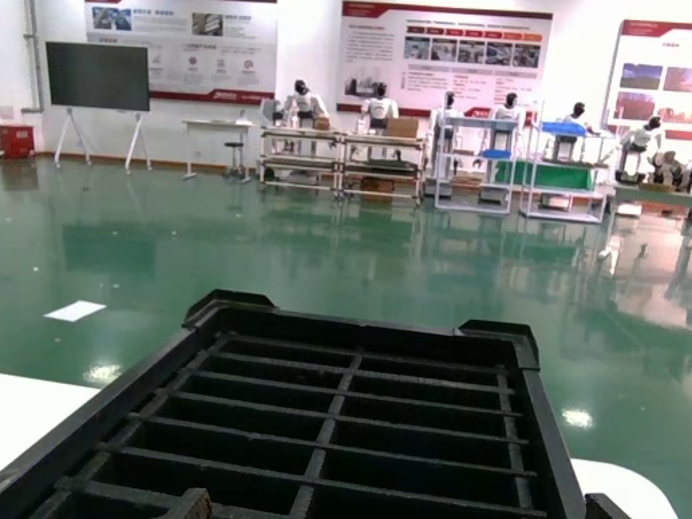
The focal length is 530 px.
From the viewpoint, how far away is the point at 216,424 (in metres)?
0.421

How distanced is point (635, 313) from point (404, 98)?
431.2cm

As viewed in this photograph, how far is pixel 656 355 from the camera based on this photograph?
2.696 metres

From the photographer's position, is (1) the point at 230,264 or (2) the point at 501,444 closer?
(2) the point at 501,444

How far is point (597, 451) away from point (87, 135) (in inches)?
313.21

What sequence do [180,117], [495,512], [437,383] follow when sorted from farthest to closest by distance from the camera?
1. [180,117]
2. [437,383]
3. [495,512]

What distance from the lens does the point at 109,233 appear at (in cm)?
452.1

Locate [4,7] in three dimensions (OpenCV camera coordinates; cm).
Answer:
(-454.4, -335.9, 721.7)

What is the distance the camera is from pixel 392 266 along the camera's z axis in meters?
4.037

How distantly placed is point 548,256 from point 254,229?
8.811 ft

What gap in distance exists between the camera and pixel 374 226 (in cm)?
538.5

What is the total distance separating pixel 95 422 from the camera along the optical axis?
1.190 feet

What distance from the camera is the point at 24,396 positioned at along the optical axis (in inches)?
25.75

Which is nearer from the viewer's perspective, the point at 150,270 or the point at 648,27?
the point at 150,270

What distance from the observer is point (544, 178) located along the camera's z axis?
5.596 metres

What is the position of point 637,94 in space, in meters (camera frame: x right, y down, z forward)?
(3.374, -1.913, 5.983)

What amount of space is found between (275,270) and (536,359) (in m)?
3.367

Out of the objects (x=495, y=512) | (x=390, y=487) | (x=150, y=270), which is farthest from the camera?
(x=150, y=270)

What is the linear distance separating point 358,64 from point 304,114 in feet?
3.059

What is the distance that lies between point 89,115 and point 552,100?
6.342m

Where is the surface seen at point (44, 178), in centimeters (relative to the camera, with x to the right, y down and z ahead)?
(-384.2, -103.0, 682.4)

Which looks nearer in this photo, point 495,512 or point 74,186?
point 495,512

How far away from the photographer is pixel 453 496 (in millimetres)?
352
